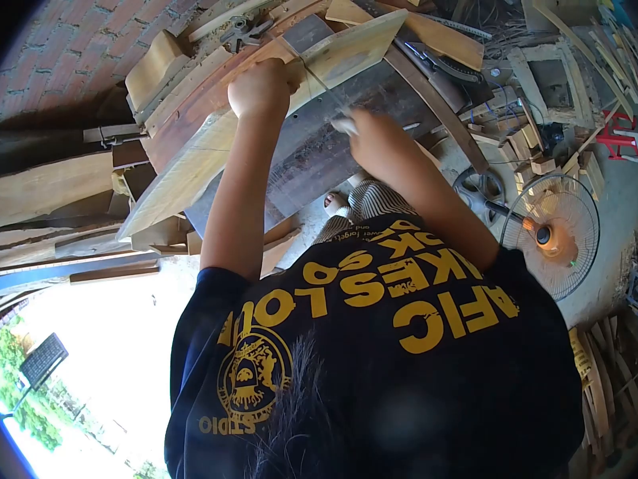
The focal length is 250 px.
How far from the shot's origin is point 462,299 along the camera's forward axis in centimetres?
17.1

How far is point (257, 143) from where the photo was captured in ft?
0.857

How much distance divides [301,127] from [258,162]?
1.034ft

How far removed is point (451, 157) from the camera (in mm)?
1187

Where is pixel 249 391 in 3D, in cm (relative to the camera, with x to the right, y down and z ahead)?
(-5.4, 11.3, 15.3)

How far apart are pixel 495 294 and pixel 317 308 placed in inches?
6.39

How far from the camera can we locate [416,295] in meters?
0.182

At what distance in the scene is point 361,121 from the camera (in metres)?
0.272

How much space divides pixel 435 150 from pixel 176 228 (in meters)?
1.359

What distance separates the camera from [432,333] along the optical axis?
160 millimetres

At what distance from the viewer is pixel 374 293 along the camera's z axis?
19.3 centimetres

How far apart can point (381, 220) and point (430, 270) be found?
0.689 feet

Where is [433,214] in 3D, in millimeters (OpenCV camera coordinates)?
(132, -29, 261)

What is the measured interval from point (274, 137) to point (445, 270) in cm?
24.0

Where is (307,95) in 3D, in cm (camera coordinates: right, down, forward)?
(-2.6, -29.1, 43.7)

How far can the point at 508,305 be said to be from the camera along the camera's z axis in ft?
0.542

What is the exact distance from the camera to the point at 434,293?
0.588 ft

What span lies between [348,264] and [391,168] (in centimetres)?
11.7
